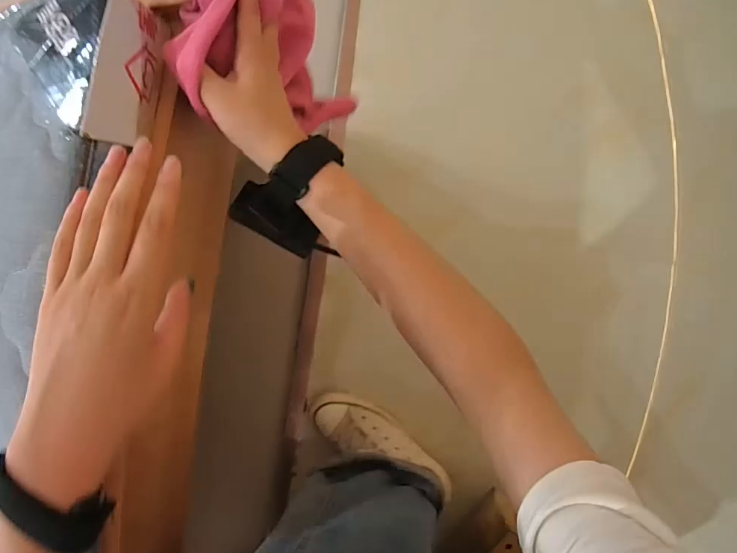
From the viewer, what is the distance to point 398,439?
0.601 metres

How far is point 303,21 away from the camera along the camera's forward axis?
36.4cm

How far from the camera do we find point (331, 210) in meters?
0.298

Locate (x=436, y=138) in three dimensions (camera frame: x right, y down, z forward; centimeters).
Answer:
(10.5, -20.1, 65.5)

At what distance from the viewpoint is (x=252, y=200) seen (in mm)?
319

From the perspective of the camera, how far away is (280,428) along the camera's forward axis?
26.57 inches

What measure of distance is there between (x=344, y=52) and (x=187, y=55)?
483 mm

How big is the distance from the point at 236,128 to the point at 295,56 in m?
0.129

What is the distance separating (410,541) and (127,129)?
0.391m

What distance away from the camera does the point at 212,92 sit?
0.278 meters

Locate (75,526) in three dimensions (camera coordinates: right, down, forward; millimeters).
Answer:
(-126, 116, 154)

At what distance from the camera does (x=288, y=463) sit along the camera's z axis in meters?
0.672

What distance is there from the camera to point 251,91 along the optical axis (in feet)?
0.927

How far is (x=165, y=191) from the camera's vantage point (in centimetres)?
20.8

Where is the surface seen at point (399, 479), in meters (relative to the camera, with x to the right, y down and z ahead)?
(0.044, 0.235, 0.503)
